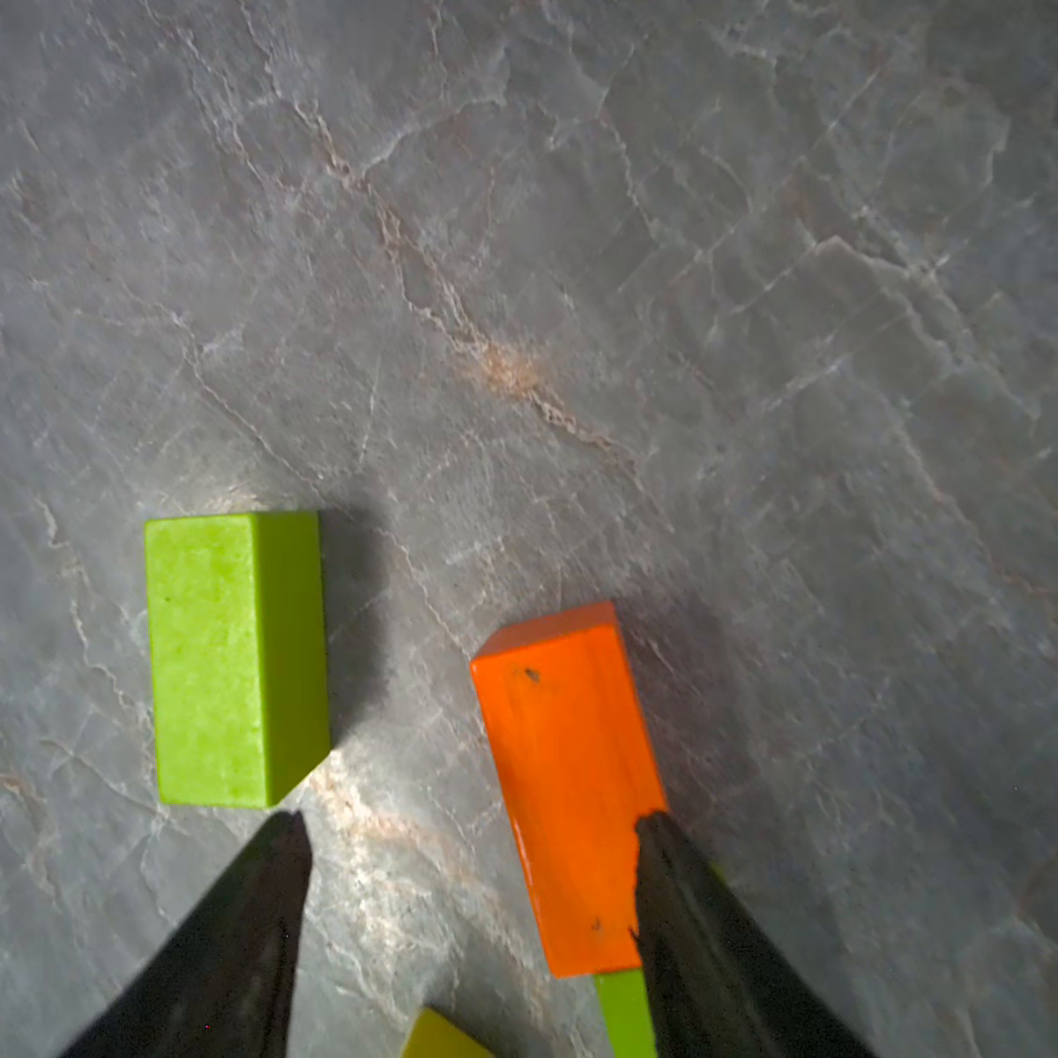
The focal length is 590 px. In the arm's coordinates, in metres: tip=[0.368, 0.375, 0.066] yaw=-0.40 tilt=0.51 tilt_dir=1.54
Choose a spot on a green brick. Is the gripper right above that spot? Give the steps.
Green brick: at (236, 567)
Going straight down, the gripper lands at: (485, 791)
Gap right in the image ≈ -0.054 m
Gap up in the image ≈ 0.040 m
Image right, in the arm's axes = (cos(yaw), sin(yaw)) = (cos(-0.40), sin(-0.40)) = (0.921, -0.389)
Image up, in the arm's axes = (-sin(yaw), cos(yaw)) = (0.389, 0.921)
Move = gap right × image right + gap up × image up = -0.054 × (0.921, -0.389) + 0.040 × (0.389, 0.921) = (-0.034, 0.058) m
Goal = tip + move = (0.368, 0.375) + (-0.034, 0.058) = (0.334, 0.433) m
Length of the move = √((-0.034)² + 0.058²) = 0.067 m
Lined up (within 0.02 m)? 0.067 ≥ 0.02, so no
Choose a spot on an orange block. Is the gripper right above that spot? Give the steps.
Orange block: at (554, 681)
Going straight down, the gripper lands at: (485, 791)
Gap right in the image ≈ 0.013 m
Gap up in the image ≈ 0.021 m
Image right, in the arm's axes = (cos(yaw), sin(yaw)) = (cos(-0.40), sin(-0.40)) = (0.921, -0.389)
Image up, in the arm's axes = (-sin(yaw), cos(yaw)) = (0.389, 0.921)
Move = gap right × image right + gap up × image up = 0.013 × (0.921, -0.389) + 0.021 × (0.389, 0.921) = (0.020, 0.014) m
Goal = tip + move = (0.368, 0.375) + (0.020, 0.014) = (0.388, 0.389) m
Length of the move = √(0.020² + 0.014²) = 0.024 m
Lined up (within 0.02 m)? 0.024 ≥ 0.02, so no
